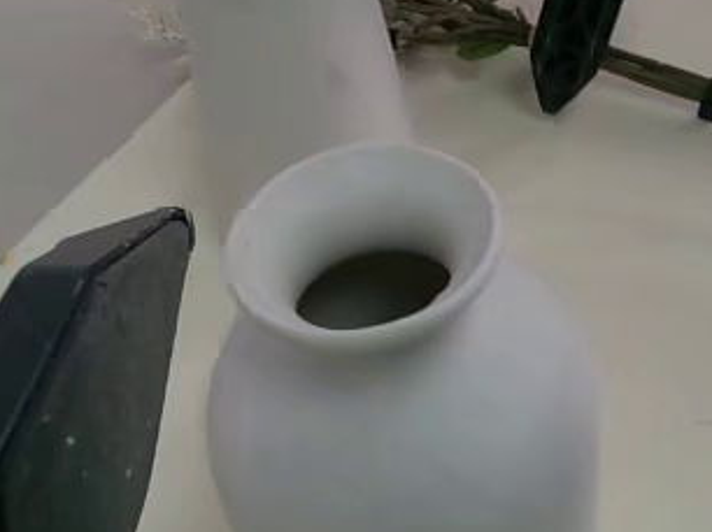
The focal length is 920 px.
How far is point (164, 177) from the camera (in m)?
0.381
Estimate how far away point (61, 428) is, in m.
0.066
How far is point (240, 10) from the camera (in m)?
0.268
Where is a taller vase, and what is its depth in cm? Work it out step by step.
Position in the image: (282, 22)
Edges: (190, 50), (377, 3)
Span in pixels = sqrt((377 - 190)**2 + (50 - 3)**2) = 193 px
Actual span ~ 6.1 cm
Depth = focal length * actual span / span in pixels = 920 * 6.1 / 193 = 29.1 cm
